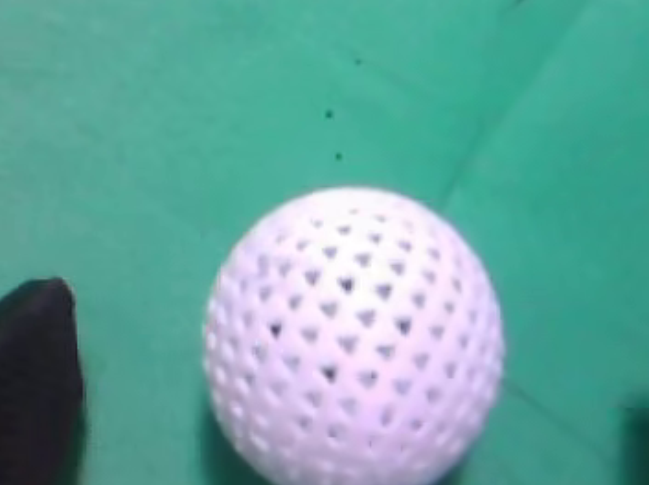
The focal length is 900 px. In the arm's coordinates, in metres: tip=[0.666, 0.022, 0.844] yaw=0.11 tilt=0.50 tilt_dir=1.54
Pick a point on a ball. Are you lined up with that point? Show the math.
Ball: at (355, 348)
Where the gripper would land: (388, 350)
Offset right in the picture: about -0.005 m
Offset up in the picture: about 0.002 m
Picture right, in the arm's axes = (cos(yaw), sin(yaw)) = (cos(0.11), sin(0.11)) = (0.994, 0.110)
Picture up, in the arm's axes = (-sin(yaw), cos(yaw)) = (-0.110, 0.994)
Move = offset right * picture right + offset up * picture up = -0.005 * (0.994, 0.110) + 0.002 * (-0.110, 0.994) = (-0.005, 0.001) m
Target = tip + move = (0.666, 0.022) + (-0.005, 0.001) = (0.661, 0.023) m
Distance to move = sqrt((-0.005)^2 + 0.001^2) = 0.005 m
Lined up (within 0.02 m)? 0.005 < 0.02, so yes
